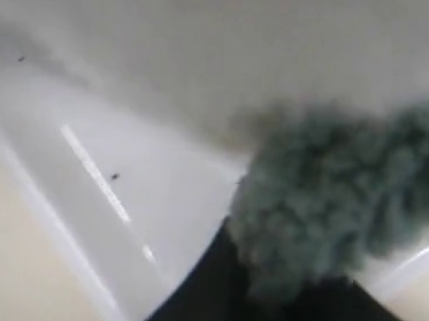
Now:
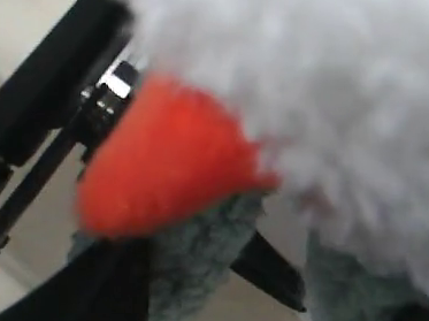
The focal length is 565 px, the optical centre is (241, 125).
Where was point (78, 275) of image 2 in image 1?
on the gripper
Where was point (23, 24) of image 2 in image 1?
out of view
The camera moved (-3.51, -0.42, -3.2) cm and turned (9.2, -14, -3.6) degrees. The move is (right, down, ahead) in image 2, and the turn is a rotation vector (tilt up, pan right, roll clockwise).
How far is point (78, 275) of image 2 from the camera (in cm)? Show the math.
Same point in image 1: it moves with the camera, so can't triangulate
Estimated depth ≈ 9.1 cm
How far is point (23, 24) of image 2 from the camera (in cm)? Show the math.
Same point in image 1: out of view, so can't triangulate
Estimated depth ≈ 28.4 cm
